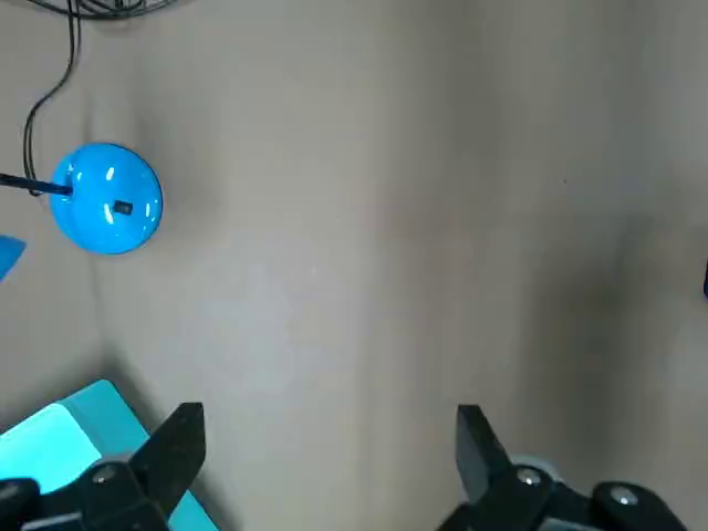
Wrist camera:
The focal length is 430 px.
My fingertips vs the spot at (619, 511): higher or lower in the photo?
higher
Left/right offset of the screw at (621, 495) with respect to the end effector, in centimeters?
6.5 centimeters right
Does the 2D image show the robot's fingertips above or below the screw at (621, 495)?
above
